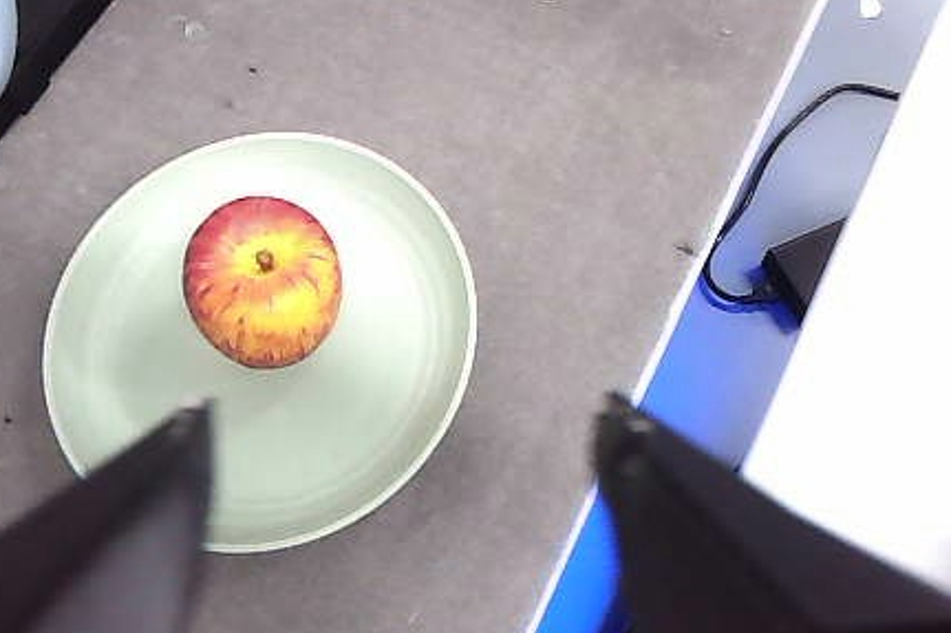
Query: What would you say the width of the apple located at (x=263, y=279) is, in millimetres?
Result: 65 millimetres
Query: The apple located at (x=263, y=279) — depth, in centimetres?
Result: 40.8 centimetres
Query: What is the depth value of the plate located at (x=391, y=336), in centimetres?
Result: 47.2 centimetres
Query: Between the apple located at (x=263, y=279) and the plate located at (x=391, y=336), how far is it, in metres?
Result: 0.087 metres
